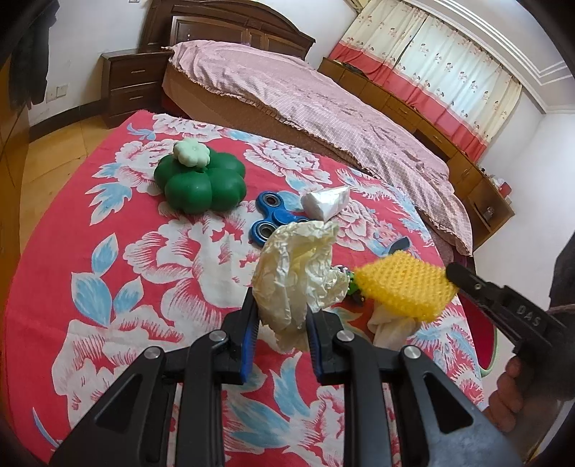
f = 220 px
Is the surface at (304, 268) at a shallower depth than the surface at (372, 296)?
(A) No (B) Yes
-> B
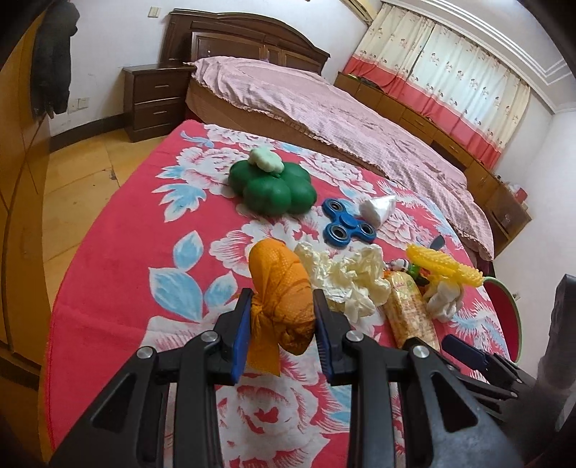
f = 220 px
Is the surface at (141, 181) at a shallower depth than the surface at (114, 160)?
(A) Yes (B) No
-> A
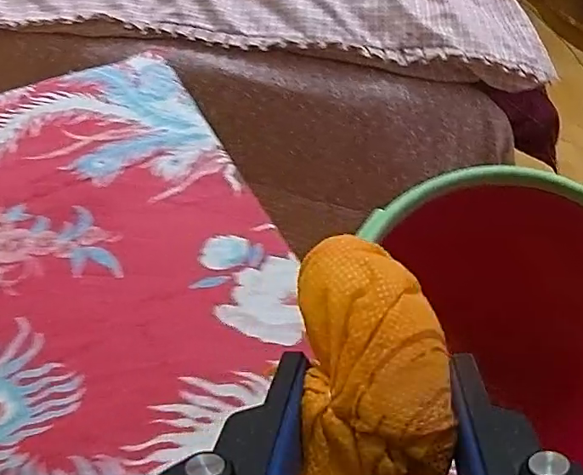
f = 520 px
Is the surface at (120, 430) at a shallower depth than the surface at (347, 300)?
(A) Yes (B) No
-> B
